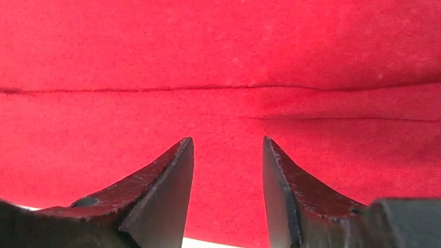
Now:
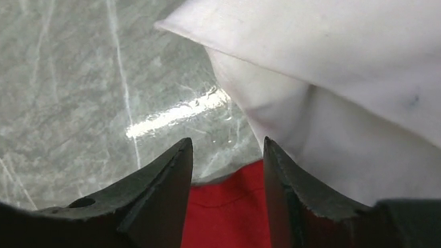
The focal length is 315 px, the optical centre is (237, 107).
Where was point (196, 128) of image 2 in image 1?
out of view
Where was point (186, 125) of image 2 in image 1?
out of view
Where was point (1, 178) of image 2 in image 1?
out of view
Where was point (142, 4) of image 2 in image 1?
out of view
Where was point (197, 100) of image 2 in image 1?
out of view
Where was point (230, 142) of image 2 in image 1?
out of view
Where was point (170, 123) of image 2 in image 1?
out of view
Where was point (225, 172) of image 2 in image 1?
out of view
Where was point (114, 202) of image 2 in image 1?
on the gripper
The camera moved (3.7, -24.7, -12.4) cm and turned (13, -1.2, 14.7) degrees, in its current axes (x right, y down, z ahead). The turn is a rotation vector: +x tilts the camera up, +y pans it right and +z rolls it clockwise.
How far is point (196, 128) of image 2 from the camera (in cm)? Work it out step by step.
In image 1: out of view, so can't triangulate
Depth by eye ≈ 26.1 cm
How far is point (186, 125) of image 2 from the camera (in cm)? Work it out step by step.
In image 1: out of view, so can't triangulate
Depth by eye ≈ 26.3 cm
